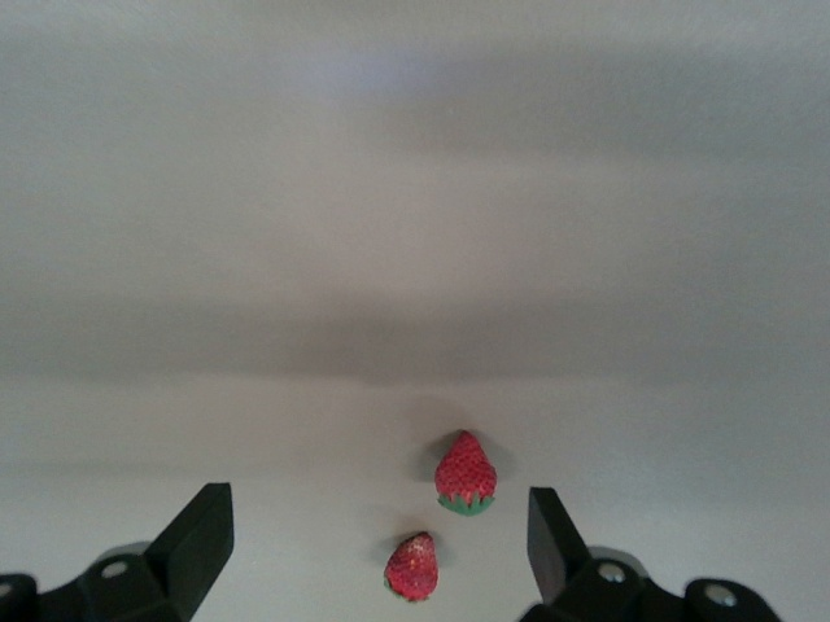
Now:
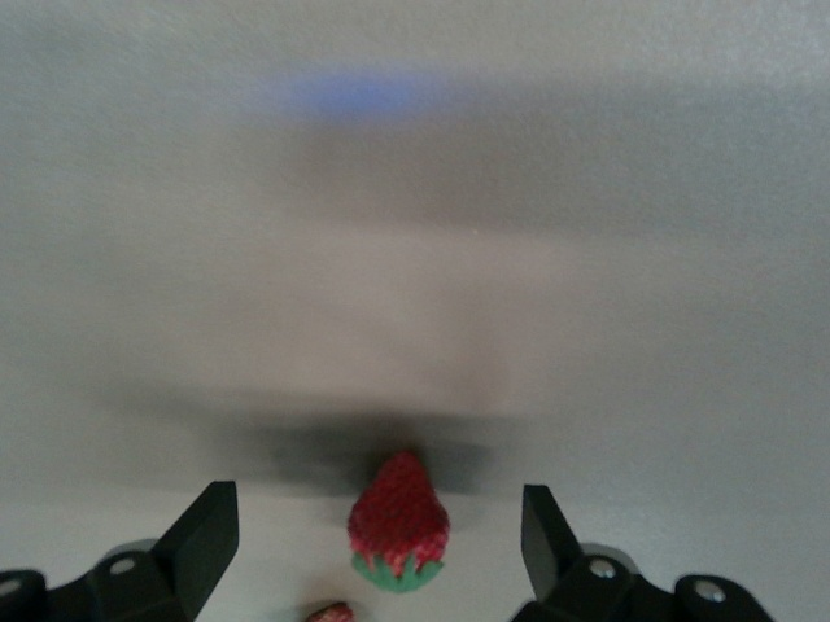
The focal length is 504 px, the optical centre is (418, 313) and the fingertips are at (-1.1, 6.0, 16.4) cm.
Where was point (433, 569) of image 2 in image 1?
[489, 501]
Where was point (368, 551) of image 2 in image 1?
[450, 491]
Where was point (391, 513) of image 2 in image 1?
[463, 470]
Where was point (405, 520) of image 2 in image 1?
[470, 474]
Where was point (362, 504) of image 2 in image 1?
[444, 466]
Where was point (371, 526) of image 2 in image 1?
[450, 478]
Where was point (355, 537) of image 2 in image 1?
[440, 484]
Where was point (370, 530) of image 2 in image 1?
[449, 480]
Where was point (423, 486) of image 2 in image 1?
[480, 453]
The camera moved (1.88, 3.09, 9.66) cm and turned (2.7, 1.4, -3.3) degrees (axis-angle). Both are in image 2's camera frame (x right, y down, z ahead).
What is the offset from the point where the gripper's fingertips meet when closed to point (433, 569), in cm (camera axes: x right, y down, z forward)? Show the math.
Same point in image 1: (489, 501)
Lens distortion: small
With the camera's turn undone = (489, 501) rotated by (-2.7, -1.4, 3.3) degrees = (466, 531)
Parallax in y = 531 - 569 = -38 px
Pixels from centre = 531 - 313 = 218 px
Depth = (focal length · move down - pixels from centre · move ahead) / parallax = (504 · 3.09 - 218 · 9.66) / (-38) = (1557.36 - 2105.88) / (-38) = -548.52 / (-38) = 14.4 cm
Right of the camera = (x - centre x) · depth / focal length = (433 - 418) · 14.4 / 504 = 0.4 cm
Down from the camera = (y - centre y) · depth / focal length = (569 - 313) · 14.4 / 504 = 7.3 cm
From the fingertips = (right, down, depth) - fingertips = (0.4, 7.3, 14.4) - (-1.1, 6.0, 16.4) = (1.5, 1.3, -2.0) cm
Between the fingers? maybe
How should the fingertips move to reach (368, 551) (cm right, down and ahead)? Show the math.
Same point in image 1: (450, 491)
Lens distortion: small
With the camera's turn undone = (450, 491) rotated by (-2.7, -1.4, 3.3) degrees = (427, 519)
Parallax in x = 427 - 368 = 59 px
Pixels from centre = 427 - 418 = 9 px
Depth = (focal length · move right - pixels from centre · move ahead) / parallax = (504 · 1.88 - 9 · 9.66) / 59 = (947.52 - 86.94) / 59 = 860.58 / 59 = 14.6 cm
Right of the camera = (x - centre x) · depth / focal length = (368 - 418) · 14.6 / 504 = -1.4 cm
Down from the camera = (y - centre y) · depth / focal length = (551 - 313) · 14.6 / 504 = 6.9 cm
From the fingertips = (right, down, depth) - fingertips = (-1.4, 6.9, 14.6) - (-1.1, 6.0, 16.4) = (-0.3, 0.9, -1.8) cm
Between the fingers? yes
